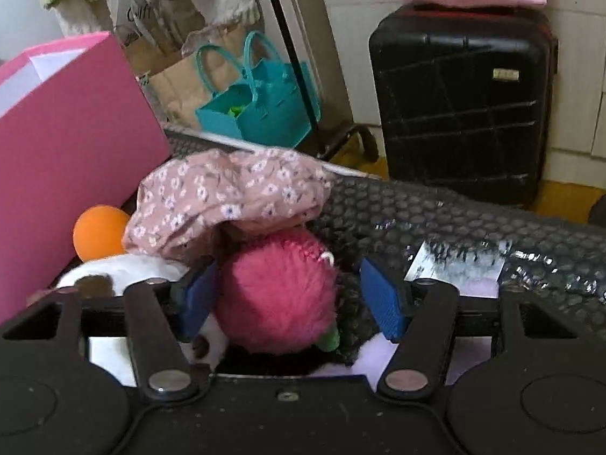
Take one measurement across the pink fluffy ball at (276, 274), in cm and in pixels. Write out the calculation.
Real span ≈ 4.7 cm
Opposite edges: (274, 354), (278, 231)
Span in pixels = sqrt((278 - 274)^2 + (354 - 231)^2) = 123 px
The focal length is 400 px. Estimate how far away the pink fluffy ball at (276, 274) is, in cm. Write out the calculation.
Distance from the camera = focal length * real span / span in pixels = 400 * 4.7 / 123 = 15.3 cm
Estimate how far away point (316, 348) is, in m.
0.153
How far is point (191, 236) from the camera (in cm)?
14.3
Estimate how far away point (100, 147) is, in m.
0.255
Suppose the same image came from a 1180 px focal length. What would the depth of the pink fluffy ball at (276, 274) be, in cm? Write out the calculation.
Distance from the camera = focal length * real span / span in pixels = 1180 * 4.7 / 123 = 45.1 cm
